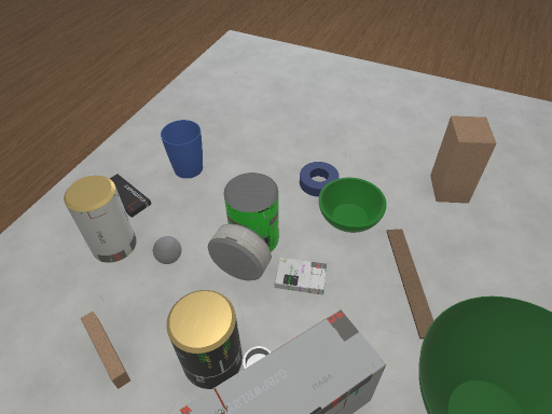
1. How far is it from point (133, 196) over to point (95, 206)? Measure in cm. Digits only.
16.0
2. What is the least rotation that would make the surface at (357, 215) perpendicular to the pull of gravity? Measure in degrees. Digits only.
0
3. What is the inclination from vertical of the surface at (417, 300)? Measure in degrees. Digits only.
90
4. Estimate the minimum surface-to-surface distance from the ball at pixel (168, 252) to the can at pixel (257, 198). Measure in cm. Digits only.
7.3
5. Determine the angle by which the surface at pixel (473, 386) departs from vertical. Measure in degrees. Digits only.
89
